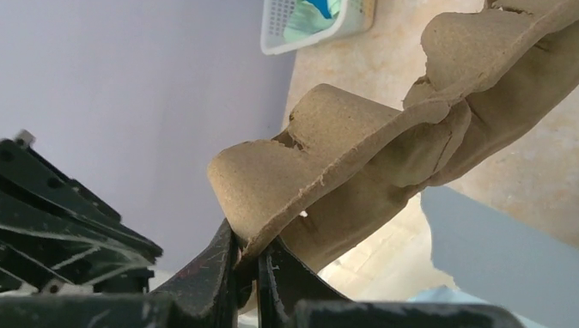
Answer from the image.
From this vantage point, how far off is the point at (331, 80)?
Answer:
Roughly 77.1 cm
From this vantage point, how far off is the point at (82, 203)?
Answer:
Roughly 21.8 cm
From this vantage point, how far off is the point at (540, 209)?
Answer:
Roughly 44.6 cm
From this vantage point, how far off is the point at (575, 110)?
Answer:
Roughly 42.7 cm
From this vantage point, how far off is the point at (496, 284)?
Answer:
Roughly 47.7 cm
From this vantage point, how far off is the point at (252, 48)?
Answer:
Roughly 87.9 cm
